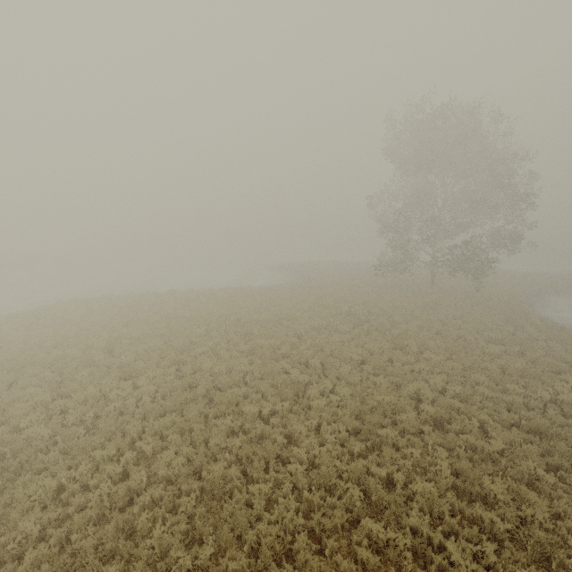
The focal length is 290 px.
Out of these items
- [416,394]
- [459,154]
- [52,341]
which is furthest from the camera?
[459,154]

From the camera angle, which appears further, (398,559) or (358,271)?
(358,271)

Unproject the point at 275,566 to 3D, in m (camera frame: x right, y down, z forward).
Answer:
(-0.21, 5.61, 5.73)

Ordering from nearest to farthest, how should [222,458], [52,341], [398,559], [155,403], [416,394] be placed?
[398,559] → [222,458] → [155,403] → [416,394] → [52,341]

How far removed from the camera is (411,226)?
28.7 meters

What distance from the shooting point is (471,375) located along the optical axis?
507 inches

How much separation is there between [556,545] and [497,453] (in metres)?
2.79

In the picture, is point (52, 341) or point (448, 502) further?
point (52, 341)

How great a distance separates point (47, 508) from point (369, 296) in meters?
24.1

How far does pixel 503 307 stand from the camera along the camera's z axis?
77.9 ft

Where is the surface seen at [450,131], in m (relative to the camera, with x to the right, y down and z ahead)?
(13.23, -12.44, 23.08)

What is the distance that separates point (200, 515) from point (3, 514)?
500 cm

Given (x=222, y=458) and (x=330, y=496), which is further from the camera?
(x=222, y=458)

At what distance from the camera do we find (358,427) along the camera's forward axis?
32.4ft

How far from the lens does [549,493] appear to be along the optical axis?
7.64 m

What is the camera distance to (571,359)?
47.0ft

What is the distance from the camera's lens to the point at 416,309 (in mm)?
22766

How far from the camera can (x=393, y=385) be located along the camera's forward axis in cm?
1255

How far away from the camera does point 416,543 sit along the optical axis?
6.13 metres

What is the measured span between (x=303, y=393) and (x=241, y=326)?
7138 mm

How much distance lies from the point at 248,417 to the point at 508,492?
24.4 feet

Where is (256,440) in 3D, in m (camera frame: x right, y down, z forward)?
(-0.98, 5.06, 9.39)
